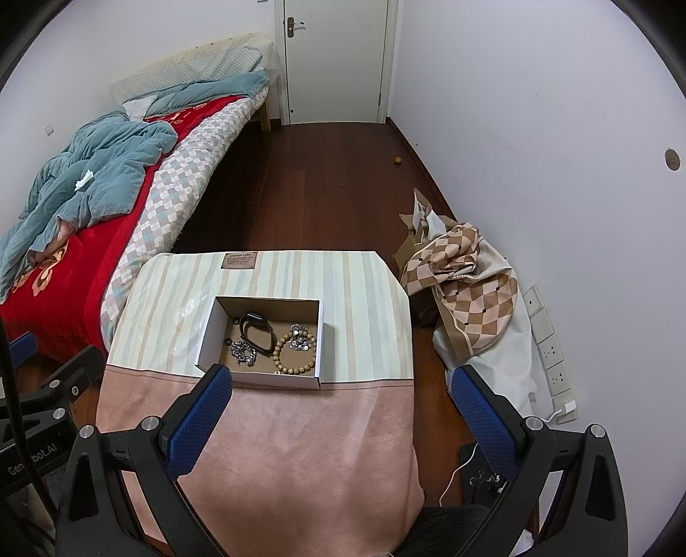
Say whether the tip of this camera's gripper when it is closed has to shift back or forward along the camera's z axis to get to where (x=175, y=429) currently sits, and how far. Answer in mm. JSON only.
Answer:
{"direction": "back", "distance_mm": 66}

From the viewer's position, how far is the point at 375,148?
1756 mm

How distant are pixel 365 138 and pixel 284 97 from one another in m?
0.805

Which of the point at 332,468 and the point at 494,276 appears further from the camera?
the point at 494,276

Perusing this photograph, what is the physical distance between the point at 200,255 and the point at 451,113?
50.85 inches

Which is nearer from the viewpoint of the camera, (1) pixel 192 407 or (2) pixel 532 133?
(1) pixel 192 407

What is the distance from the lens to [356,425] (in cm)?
36.1

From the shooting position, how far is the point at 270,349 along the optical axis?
1.339 ft

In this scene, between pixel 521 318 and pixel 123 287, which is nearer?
pixel 123 287

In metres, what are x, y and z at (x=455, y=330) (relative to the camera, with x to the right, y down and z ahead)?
(0.318, 0.112, 0.685)

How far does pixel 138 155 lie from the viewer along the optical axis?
61.1 centimetres

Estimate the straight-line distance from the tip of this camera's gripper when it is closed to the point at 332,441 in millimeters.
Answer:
285

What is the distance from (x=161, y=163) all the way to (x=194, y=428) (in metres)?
1.033

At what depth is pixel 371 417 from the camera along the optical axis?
14.49 inches

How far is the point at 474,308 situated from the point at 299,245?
30.75 inches

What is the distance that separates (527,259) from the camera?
715 mm

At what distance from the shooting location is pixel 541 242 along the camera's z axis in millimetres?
636

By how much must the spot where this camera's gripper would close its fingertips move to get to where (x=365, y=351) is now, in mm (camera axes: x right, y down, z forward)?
(40, 63, 300)

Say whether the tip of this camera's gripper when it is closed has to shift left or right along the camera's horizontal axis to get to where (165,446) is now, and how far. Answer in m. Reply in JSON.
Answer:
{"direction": "left", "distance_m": 0.055}

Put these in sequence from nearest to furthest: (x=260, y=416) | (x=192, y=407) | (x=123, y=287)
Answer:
(x=192, y=407), (x=260, y=416), (x=123, y=287)

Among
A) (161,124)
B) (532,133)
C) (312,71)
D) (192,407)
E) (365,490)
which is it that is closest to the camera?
(192,407)

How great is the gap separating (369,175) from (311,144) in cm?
61.1

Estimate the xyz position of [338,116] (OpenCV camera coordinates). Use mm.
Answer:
(-25, -1565, 2004)

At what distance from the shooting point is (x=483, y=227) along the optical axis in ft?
3.162

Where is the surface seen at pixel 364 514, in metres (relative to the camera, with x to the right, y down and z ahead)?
(0.034, 0.324, 0.279)

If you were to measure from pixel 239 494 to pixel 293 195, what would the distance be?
4.552ft

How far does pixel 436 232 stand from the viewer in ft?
3.070
